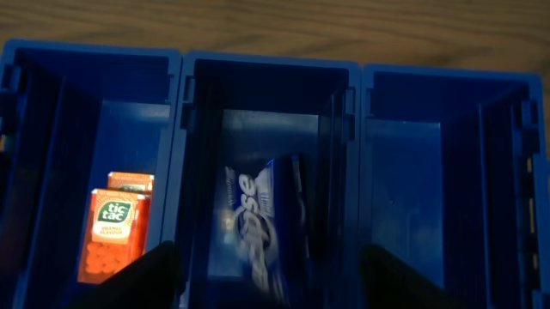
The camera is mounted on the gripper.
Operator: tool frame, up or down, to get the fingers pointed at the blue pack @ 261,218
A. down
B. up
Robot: A
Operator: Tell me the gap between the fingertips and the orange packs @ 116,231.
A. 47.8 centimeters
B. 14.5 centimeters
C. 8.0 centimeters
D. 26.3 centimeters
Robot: B
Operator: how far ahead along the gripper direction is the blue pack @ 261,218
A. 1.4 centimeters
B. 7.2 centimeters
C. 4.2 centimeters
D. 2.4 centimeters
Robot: B
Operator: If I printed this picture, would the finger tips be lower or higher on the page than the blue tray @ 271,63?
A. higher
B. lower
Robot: B
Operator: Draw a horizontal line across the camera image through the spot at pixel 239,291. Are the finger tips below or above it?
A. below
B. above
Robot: B
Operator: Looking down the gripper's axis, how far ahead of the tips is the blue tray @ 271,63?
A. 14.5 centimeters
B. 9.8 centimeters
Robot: B
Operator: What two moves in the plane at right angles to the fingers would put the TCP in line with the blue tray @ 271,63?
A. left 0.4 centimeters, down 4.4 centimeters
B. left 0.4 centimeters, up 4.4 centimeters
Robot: B
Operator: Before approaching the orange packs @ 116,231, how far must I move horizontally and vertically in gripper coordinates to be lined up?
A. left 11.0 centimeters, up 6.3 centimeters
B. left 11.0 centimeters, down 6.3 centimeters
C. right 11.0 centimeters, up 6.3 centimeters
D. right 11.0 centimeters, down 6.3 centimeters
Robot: B
